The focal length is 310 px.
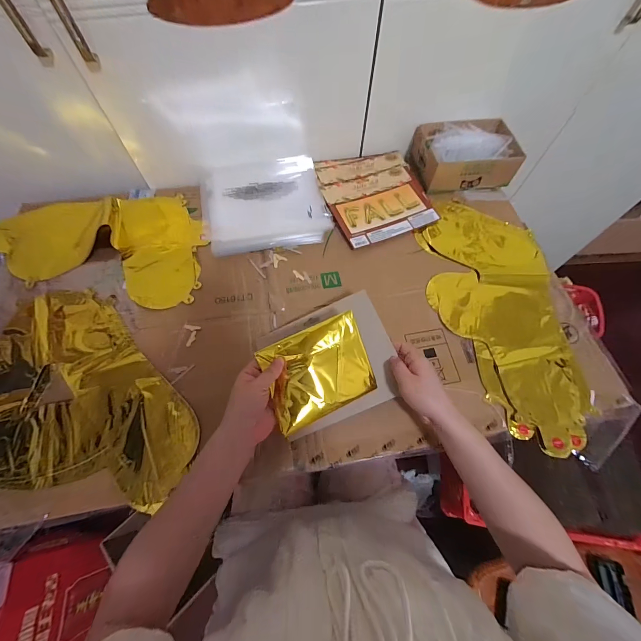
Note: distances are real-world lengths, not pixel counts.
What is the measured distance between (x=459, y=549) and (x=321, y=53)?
139.3 centimetres

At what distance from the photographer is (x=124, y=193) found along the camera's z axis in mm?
637

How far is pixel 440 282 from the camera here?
543mm

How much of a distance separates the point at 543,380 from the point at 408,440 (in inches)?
9.16

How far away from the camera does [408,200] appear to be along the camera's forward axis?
2.031 ft

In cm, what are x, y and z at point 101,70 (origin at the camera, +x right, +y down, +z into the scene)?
(-33.3, -38.0, 46.9)

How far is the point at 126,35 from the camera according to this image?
0.453 m

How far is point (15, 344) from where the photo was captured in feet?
1.613

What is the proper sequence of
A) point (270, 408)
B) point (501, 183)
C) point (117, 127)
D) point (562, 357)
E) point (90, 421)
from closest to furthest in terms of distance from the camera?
point (270, 408) → point (90, 421) → point (562, 357) → point (117, 127) → point (501, 183)

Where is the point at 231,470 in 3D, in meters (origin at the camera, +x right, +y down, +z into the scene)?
(-0.102, 0.171, 0.351)

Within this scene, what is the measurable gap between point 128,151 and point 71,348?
37.3cm

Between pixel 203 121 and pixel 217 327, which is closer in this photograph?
pixel 217 327

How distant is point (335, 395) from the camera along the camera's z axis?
0.405 m

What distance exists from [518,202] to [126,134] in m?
1.334

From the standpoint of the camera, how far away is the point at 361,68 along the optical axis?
0.583 m

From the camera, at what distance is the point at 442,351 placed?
494 mm

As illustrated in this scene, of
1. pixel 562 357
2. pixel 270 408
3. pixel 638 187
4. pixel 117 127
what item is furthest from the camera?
pixel 638 187

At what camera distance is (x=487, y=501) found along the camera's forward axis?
14.40 inches

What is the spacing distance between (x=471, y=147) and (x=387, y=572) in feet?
2.339

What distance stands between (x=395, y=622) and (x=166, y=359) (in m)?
0.419

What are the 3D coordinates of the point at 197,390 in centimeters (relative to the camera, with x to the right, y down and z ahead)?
(-18.5, 10.4, 46.2)

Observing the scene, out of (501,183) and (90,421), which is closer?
(90,421)
